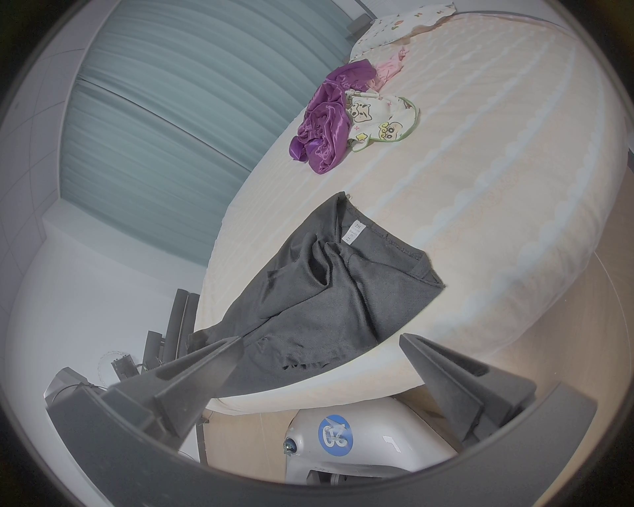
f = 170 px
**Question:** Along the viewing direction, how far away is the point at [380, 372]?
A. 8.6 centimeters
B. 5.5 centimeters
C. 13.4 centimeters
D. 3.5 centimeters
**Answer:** C

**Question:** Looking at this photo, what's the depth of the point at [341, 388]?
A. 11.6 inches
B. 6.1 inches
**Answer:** B

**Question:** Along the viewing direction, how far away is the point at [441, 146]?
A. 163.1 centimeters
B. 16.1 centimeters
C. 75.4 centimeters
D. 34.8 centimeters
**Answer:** B

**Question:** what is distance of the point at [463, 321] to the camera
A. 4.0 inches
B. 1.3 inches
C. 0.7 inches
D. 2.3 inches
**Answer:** A

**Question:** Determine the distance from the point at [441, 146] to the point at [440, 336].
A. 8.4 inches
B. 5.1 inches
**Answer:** A

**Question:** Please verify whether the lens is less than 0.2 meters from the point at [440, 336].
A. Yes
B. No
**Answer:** A

